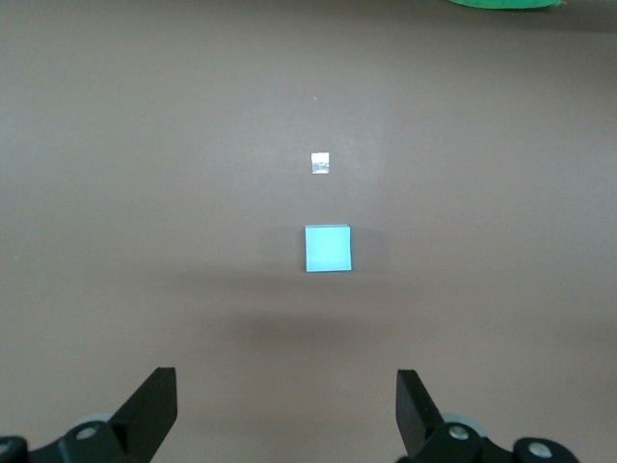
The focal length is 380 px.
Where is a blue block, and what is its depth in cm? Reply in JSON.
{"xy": [328, 248], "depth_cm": 51.8}
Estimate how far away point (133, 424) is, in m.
0.114
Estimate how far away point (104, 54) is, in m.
0.543
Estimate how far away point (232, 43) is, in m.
0.546
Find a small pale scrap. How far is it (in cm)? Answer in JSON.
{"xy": [322, 162], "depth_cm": 56.2}
